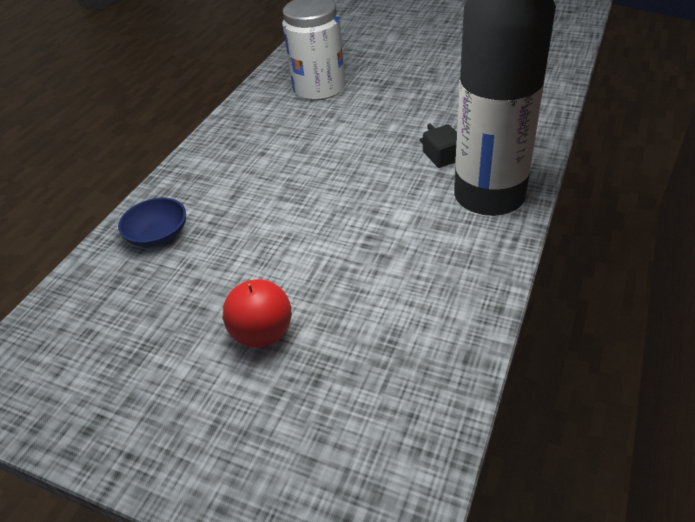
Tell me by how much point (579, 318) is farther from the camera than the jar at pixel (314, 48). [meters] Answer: roughly 0.528 m
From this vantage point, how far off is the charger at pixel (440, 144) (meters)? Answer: roughly 0.791 m
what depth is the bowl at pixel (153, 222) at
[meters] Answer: roughly 0.774 m
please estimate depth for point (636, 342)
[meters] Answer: roughly 1.364 m
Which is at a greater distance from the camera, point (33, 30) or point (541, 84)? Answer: point (33, 30)
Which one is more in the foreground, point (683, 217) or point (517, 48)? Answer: point (517, 48)
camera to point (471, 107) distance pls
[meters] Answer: roughly 0.655 m
